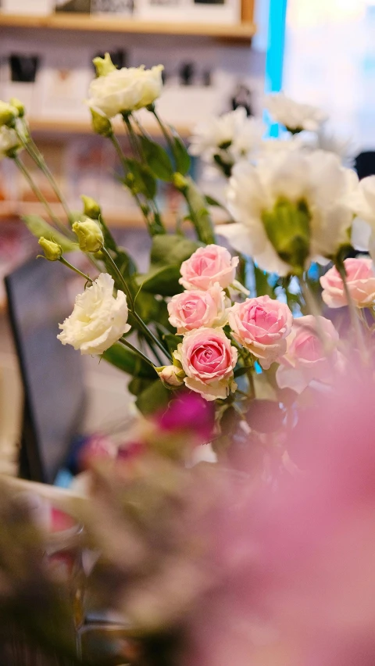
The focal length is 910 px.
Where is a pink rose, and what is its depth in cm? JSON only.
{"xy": [309, 354], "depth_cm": 54.8}
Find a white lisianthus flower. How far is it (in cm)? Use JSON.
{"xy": [289, 209], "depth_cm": 44.7}
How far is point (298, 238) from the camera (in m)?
0.446
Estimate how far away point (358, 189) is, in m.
0.476
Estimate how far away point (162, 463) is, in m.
0.432
